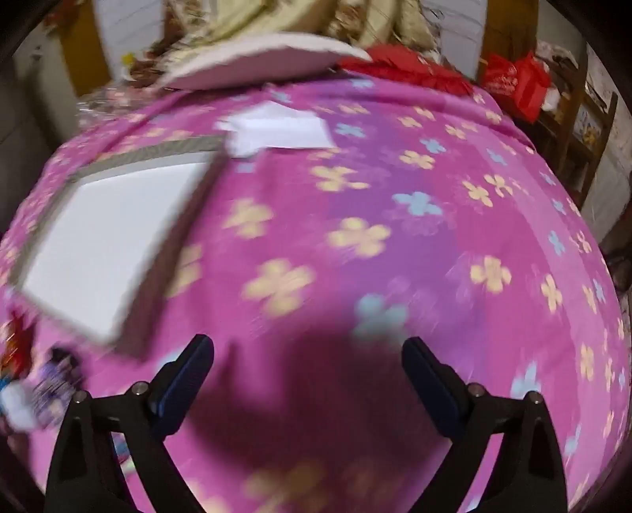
Measured from the camera, the spot at pixel (322, 73) is 39.1 centimetres away.
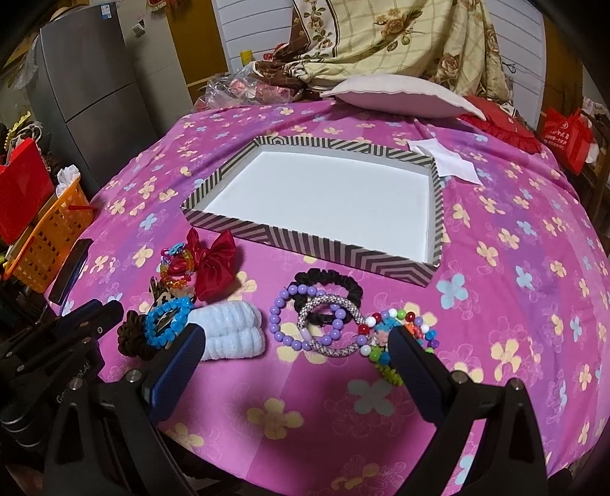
Measured from the camera, the spot at pixel (389, 73) is 58.5 centimetres away.
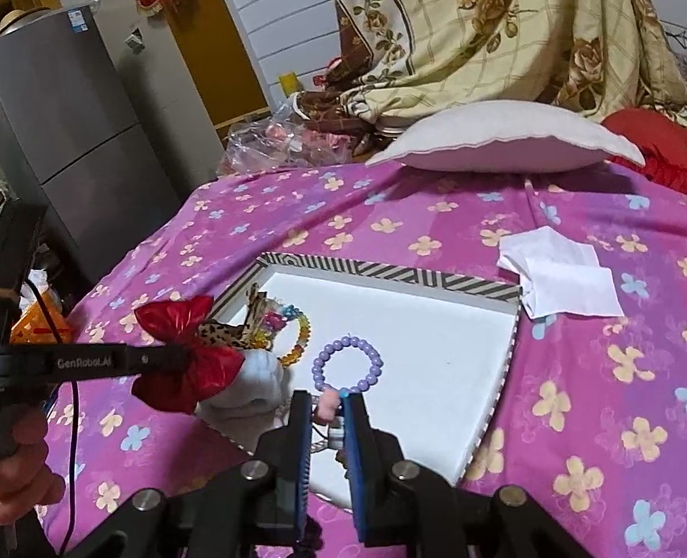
Measured from the camera, the spot at pixel (230, 494) is 6.3 centimetres away.
